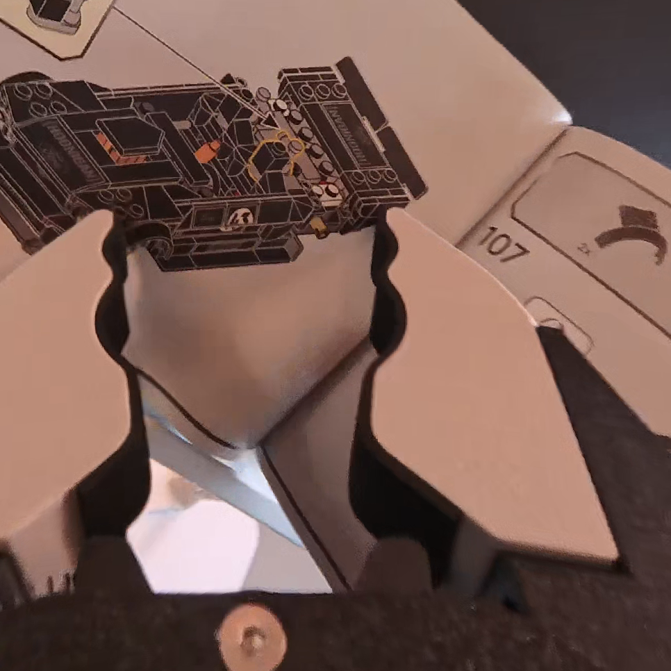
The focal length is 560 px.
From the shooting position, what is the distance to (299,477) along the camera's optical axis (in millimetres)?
166

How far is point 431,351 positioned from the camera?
3.56 inches

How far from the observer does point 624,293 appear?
0.139 meters

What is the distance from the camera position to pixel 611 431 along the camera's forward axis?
8.3cm

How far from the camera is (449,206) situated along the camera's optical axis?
138 mm

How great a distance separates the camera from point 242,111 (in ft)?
0.366

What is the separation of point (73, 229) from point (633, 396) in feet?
0.418

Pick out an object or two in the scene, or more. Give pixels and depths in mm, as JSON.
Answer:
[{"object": "printed black car drawing", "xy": [185, 159], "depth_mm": 115}]

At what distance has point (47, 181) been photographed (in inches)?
4.37

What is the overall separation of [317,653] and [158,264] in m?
0.094

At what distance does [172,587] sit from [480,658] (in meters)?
0.293

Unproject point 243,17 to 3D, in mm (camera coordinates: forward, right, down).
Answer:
(100, -18, -63)

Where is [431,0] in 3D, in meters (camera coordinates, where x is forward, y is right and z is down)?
(0.107, 0.019, -0.068)

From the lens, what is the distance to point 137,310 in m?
0.132
